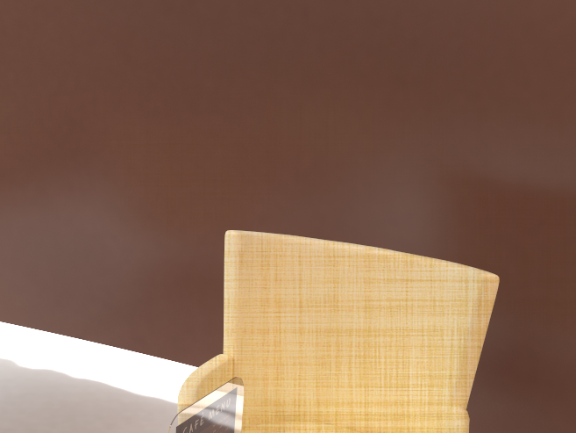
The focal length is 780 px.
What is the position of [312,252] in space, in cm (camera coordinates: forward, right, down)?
(219, 7, 10)

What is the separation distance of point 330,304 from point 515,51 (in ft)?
3.57

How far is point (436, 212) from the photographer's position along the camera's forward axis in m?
2.84

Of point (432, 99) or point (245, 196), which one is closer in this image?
point (432, 99)

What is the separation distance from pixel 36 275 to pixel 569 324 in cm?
233

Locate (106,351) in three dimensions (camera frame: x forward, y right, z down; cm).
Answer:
(368, -87, 65)

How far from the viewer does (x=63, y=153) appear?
3425 millimetres

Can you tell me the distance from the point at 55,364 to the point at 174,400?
64 cm

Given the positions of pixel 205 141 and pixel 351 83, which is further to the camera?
pixel 205 141

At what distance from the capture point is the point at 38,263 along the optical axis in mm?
3583

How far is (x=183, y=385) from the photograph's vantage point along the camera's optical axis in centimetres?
194

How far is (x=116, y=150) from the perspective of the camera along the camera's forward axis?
3.34m

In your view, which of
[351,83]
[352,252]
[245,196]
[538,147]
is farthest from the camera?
[245,196]

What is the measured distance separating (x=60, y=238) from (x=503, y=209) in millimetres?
1956

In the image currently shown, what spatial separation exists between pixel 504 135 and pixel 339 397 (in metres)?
1.08

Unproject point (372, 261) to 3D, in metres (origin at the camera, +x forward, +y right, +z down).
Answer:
(2.17, 0.23, 0.12)

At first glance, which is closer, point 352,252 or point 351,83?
point 352,252

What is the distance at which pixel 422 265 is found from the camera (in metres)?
2.10

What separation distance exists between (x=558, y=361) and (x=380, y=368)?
33.5 inches

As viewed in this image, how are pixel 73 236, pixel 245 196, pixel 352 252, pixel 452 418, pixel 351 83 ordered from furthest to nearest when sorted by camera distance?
pixel 73 236
pixel 245 196
pixel 351 83
pixel 352 252
pixel 452 418

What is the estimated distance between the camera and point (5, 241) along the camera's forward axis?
3.62 m

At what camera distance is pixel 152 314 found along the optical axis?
3432 millimetres

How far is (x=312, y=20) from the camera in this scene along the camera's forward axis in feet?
9.57
